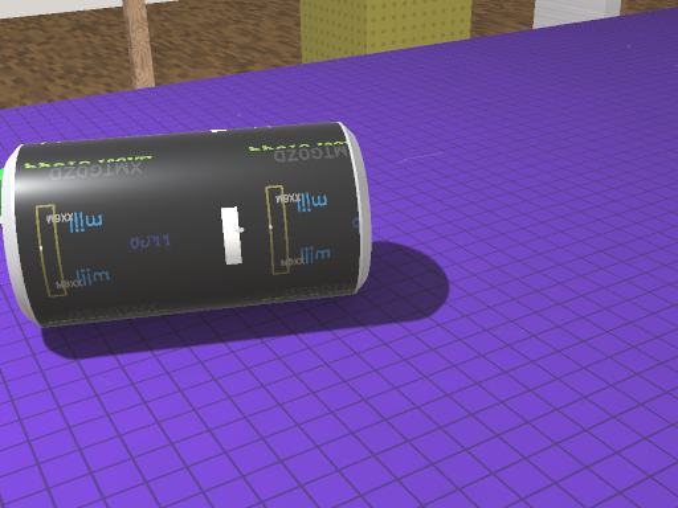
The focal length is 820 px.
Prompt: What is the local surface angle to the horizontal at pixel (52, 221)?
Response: 58°.

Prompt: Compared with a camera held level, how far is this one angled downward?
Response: 26°.

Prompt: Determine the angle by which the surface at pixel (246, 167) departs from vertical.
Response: 54°.

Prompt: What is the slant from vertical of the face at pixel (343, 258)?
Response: 8°.

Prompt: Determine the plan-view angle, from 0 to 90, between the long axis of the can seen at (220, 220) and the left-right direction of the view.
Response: 11°.

